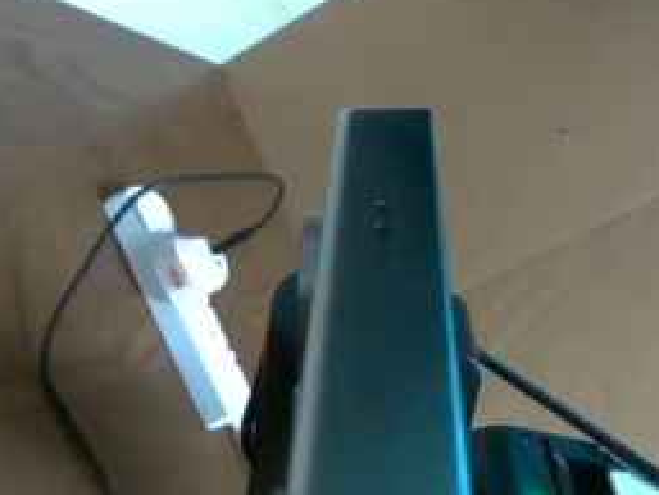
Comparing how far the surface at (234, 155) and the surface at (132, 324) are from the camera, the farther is the surface at (234, 155).
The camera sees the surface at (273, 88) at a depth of 112.5 cm.
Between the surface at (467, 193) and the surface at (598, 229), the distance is 16.7 cm.
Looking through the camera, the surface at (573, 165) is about 100.0 cm away.
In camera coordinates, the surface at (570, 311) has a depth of 100.4 cm.
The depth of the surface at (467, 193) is 104.1 cm.
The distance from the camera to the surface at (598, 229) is 99.2 cm.
